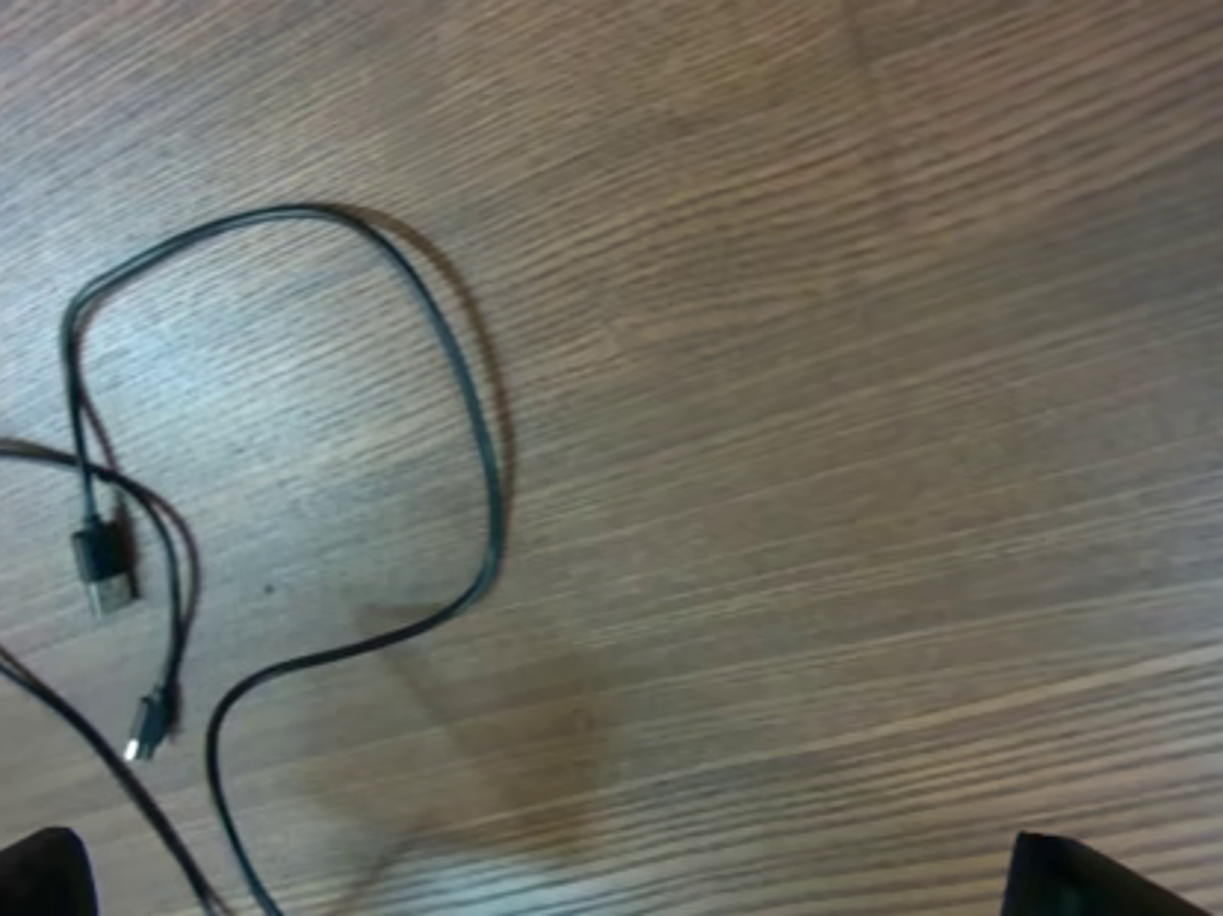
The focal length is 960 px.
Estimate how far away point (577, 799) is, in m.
0.302
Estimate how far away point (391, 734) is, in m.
0.309
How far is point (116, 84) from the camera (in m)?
0.257
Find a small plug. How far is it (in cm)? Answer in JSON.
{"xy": [104, 536], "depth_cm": 30.5}
